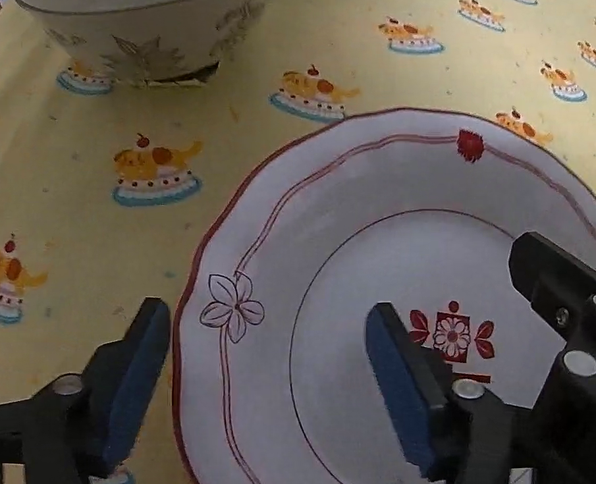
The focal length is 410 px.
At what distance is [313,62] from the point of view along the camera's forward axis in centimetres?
19.5

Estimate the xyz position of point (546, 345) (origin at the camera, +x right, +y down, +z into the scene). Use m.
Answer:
(0.101, 0.044, 0.139)

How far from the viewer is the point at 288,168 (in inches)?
5.12

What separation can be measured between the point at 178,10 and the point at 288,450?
139mm

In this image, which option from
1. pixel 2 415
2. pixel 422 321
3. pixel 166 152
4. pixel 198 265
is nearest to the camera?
pixel 2 415

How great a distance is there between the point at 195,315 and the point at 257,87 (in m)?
0.12

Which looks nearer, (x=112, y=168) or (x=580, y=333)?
(x=580, y=333)

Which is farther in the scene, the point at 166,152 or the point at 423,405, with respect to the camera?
the point at 166,152

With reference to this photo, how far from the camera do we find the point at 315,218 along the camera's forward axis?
136 mm

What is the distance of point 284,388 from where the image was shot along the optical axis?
122 millimetres

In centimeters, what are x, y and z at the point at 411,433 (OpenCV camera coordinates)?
(2.5, 4.2, 7.9)

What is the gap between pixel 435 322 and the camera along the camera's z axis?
5.50 inches

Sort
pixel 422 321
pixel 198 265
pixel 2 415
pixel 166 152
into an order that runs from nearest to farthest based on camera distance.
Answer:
pixel 2 415, pixel 198 265, pixel 422 321, pixel 166 152

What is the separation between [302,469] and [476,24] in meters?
0.28

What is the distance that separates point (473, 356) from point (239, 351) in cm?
8.5

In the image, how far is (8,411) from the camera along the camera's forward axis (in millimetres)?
67

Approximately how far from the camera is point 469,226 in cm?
15.3

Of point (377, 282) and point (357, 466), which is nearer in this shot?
point (357, 466)

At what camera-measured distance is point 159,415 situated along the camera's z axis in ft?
0.40

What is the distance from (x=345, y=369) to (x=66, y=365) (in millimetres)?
98

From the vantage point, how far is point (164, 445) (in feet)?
0.39

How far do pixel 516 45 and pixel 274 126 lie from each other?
7.48 inches

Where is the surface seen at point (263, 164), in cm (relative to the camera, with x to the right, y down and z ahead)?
(-1.1, -2.5, 12.9)
